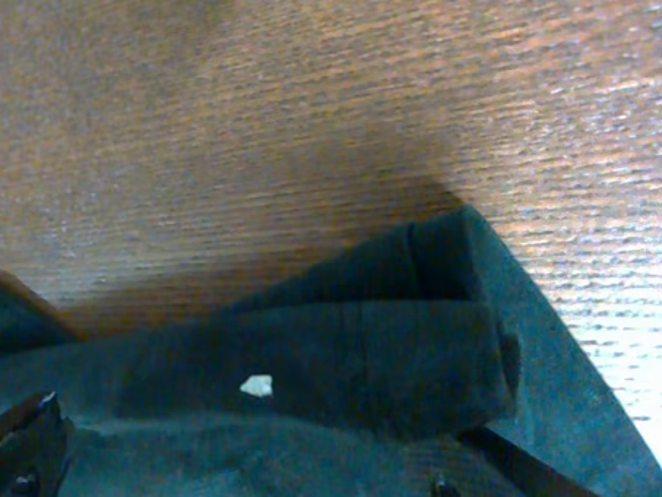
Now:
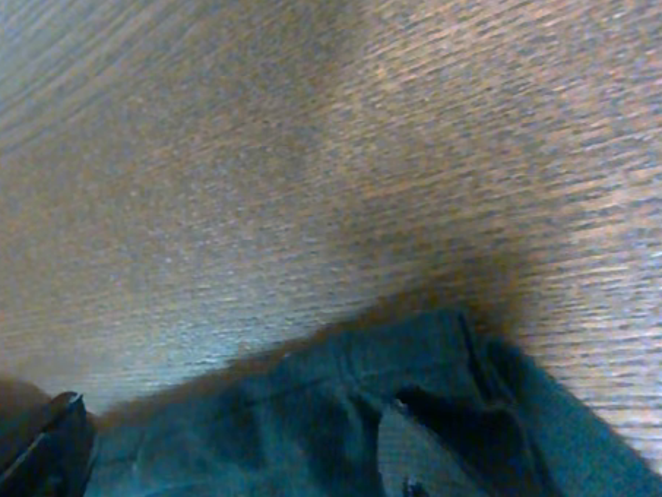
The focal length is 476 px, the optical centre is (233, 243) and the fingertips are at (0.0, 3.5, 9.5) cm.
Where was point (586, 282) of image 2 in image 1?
[500, 116]
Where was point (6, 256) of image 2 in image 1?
out of view
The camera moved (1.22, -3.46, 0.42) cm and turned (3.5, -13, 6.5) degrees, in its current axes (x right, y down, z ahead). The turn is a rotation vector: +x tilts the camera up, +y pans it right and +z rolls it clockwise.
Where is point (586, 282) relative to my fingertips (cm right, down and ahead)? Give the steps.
In image 1: (500, 116)
Lens distortion: small
Without the rotation = (500, 116) rotated by (-3.5, 13, -6.5) degrees = (640, 87)
Shift in y = 87 - 282 = -195 px
Pixels from centre = 87 - 243 = -156 px
Depth = (focal length × move down - pixels from centre × move ahead) / shift = (476 × (-3.46) - (-156) × 0.42) / (-195) = (-1646.96 - (-65.52)) / (-195) = -1581.44 / (-195) = 8.1 cm
Right of the camera = (x - centre x) × depth / focal length = (586 - 233) × 8.1 / 476 = 6.0 cm
Down from the camera = (y - centre y) × depth / focal length = (282 - 243) × 8.1 / 476 = 0.7 cm
Offset = (right, down, depth) - fingertips = (6.0, 0.7, 8.1) - (0.0, 3.5, 9.5) = (6.0, -2.8, -1.4) cm
Would closing now pinch that exact spot? no
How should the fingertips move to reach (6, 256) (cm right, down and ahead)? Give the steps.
In image 1: out of view, so can't triangulate
Depth by eye ≈ 18.9 cm
Right of the camera = (x - centre x) × depth / focal length = (6 - 233) × 18.9 / 476 = -9.0 cm
Down from the camera = (y - centre y) × depth / focal length = (256 - 243) × 18.9 / 476 = 0.5 cm
Offset = (right, down, depth) - fingertips = (-9.0, 0.5, 18.9) - (0.0, 3.5, 9.5) = (-9.0, -3.0, 9.4) cm
Would closing now pinch that exact spot? no
